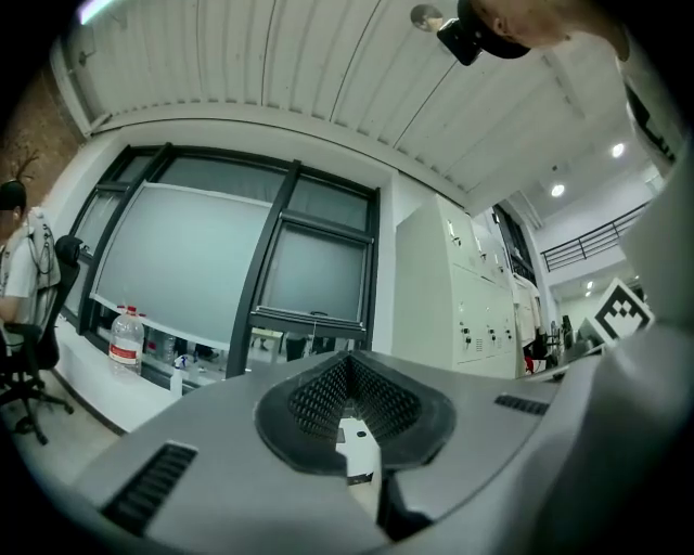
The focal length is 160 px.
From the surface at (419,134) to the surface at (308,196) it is 1.33 meters.
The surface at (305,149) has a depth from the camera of 1.32 meters.
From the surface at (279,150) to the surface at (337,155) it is 0.59 meters.
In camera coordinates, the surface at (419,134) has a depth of 1.30 meters.
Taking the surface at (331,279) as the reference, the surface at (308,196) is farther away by 0.23 meters.
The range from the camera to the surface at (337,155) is 1.37 meters.
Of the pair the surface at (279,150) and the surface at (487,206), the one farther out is the surface at (487,206).
